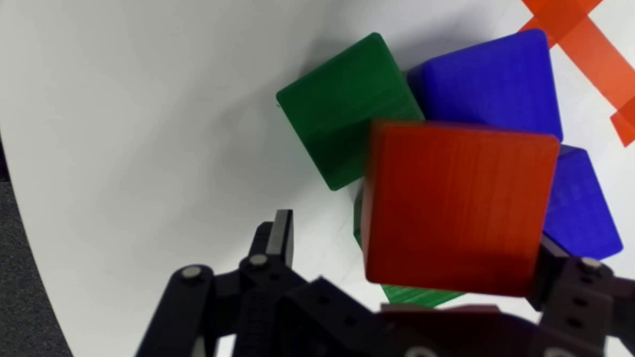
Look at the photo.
Say which is nearer to the lens: the point at (44,324) or the red tape grid @ (598,61). the red tape grid @ (598,61)
How far back from the lens is the point at (74,283)? 24.2 centimeters
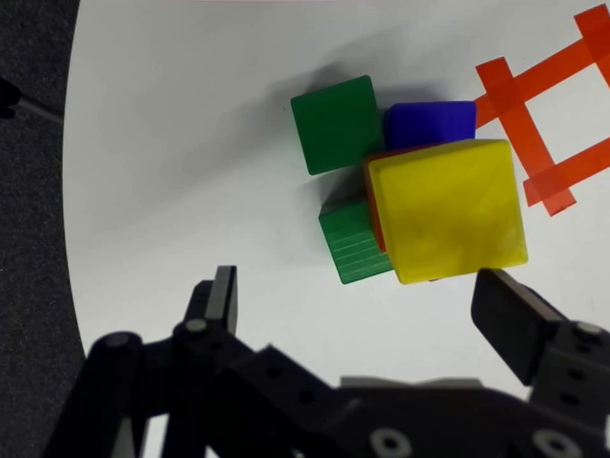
Say which is nearer to the lens: the red tape grid @ (561,65) or the point at (505,217). the point at (505,217)
How far back from the lens is the point at (296,70)? 31.2 centimeters
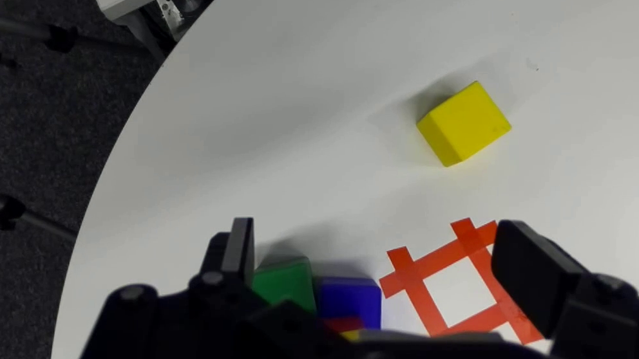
Say which is nearer to the lens: the point at (473,130) or the point at (89,160). the point at (473,130)
How far back from the lens is the lone yellow cube @ (466,124)? 37.2 centimeters
